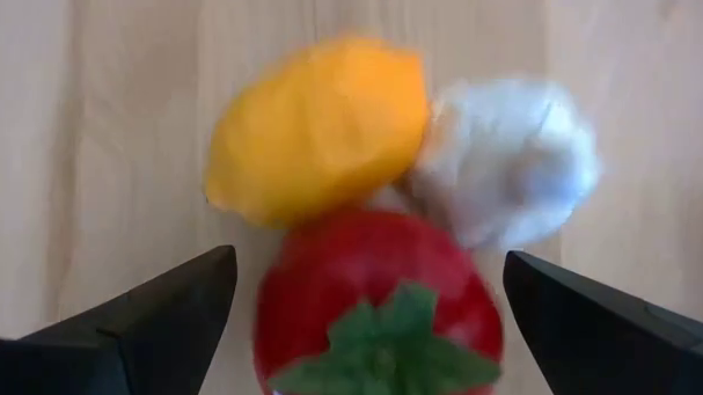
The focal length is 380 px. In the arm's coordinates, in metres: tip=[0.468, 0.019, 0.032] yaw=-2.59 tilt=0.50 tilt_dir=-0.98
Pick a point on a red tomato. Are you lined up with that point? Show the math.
Red tomato: at (379, 313)
Spot straight below the gripper: (377, 263)
Offset right in the image ≈ -0.001 m
Offset up in the image ≈ -0.010 m
Image right, in the arm's axes = (cos(yaw), sin(yaw)) = (cos(-2.59), sin(-2.59)) = (-0.852, -0.524)
Image up, in the arm's axes = (-sin(yaw), cos(yaw)) = (0.524, -0.852)
Move = offset right * image right + offset up * image up = -0.001 * (-0.852, -0.524) + (-0.010) * (0.524, -0.852) = (-0.004, 0.009) m
Goal = tip + move = (0.468, 0.019) + (-0.004, 0.009) = (0.464, 0.028) m
Distance to move = sqrt((-0.004)^2 + 0.009^2) = 0.010 m
Lined up (within 0.02 m)? 0.010 < 0.02, so yes
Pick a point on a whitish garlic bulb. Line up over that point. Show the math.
Whitish garlic bulb: at (506, 162)
Spot straight below the gripper: (377, 263)
Offset right in the image ≈ 0.034 m
Offset up in the image ≈ 0.027 m
Image right, in the arm's axes = (cos(yaw), sin(yaw)) = (cos(-2.59), sin(-2.59)) = (-0.852, -0.524)
Image up, in the arm's axes = (-sin(yaw), cos(yaw)) = (0.524, -0.852)
Move = offset right * image right + offset up * image up = 0.034 * (-0.852, -0.524) + 0.027 * (0.524, -0.852) = (-0.015, -0.041) m
Goal = tip + move = (0.468, 0.019) + (-0.015, -0.041) = (0.453, -0.022) m
Distance to move = sqrt((-0.015)^2 + (-0.041)^2) = 0.044 m
Lined up before the move (within 0.02 m)? 0.044 >= 0.02, so no
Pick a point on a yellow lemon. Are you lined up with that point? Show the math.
Yellow lemon: at (316, 127)
Spot straight below the gripper: (377, 263)
Offset right in the image ≈ -0.017 m
Offset up in the image ≈ 0.036 m
Image right, in the arm's axes = (cos(yaw), sin(yaw)) = (cos(-2.59), sin(-2.59)) = (-0.852, -0.524)
Image up, in the arm's axes = (-sin(yaw), cos(yaw)) = (0.524, -0.852)
Move = offset right * image right + offset up * image up = -0.017 * (-0.852, -0.524) + 0.036 * (0.524, -0.852) = (0.033, -0.022) m
Goal = tip + move = (0.468, 0.019) + (0.033, -0.022) = (0.501, -0.003) m
Distance to move = sqrt(0.033^2 + (-0.022)^2) = 0.040 m
Lined up (within 0.02 m)? 0.040 >= 0.02, so no
